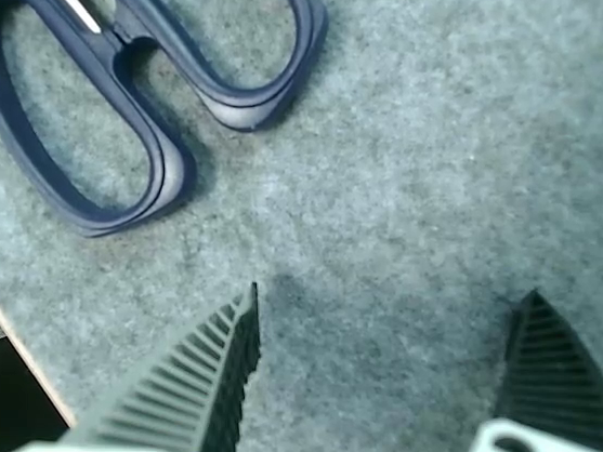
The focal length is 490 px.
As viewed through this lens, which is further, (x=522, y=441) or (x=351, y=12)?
(x=351, y=12)

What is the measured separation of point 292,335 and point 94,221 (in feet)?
0.179

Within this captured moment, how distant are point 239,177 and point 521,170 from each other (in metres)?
0.065

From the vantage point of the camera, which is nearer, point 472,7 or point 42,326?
point 472,7

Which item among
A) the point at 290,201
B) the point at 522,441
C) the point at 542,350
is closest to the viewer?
the point at 522,441

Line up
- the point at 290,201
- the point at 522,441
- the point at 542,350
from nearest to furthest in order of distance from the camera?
the point at 522,441 < the point at 542,350 < the point at 290,201

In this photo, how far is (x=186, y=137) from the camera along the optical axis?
0.118 meters

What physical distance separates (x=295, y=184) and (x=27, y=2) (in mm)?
72

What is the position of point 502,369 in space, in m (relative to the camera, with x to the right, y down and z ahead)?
(0.048, 0.034, 0.117)

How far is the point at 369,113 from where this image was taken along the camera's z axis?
0.111 meters

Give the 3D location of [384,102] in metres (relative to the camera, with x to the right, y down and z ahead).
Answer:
(0.019, -0.028, 0.110)

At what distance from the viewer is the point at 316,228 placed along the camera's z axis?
117mm

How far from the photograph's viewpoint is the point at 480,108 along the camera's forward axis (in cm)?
10.8

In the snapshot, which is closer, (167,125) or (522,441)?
(522,441)

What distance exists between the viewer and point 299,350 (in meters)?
0.123

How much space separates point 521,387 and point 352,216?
0.050 m

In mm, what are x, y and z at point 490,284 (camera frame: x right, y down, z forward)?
(44, 14, 114)

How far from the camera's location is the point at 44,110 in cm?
12.2

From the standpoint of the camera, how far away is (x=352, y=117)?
0.111 m

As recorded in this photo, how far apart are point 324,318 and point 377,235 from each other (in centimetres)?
2.5

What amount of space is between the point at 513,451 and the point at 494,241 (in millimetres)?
51

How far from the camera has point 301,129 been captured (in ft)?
0.372

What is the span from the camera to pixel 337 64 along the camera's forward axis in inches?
4.32
